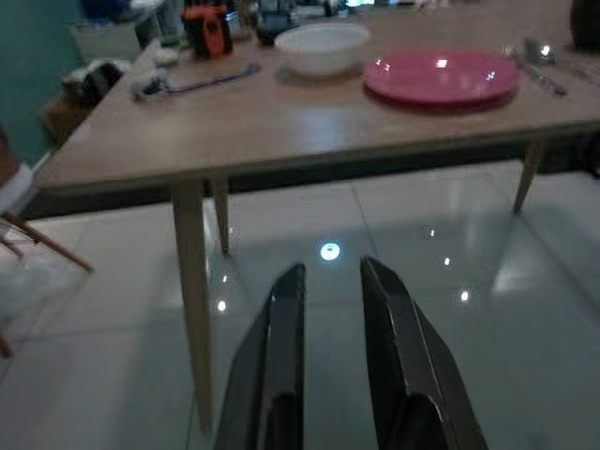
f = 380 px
Is the point at (x=388, y=131) more than 26 cm from where the picture was taken? Answer yes or no.
yes

From where this photo was taken, how far away is the light wooden desk seen at (x=235, y=123), in cm? Write "null" for anything that's not in the picture.
It's 50.8 cm away.

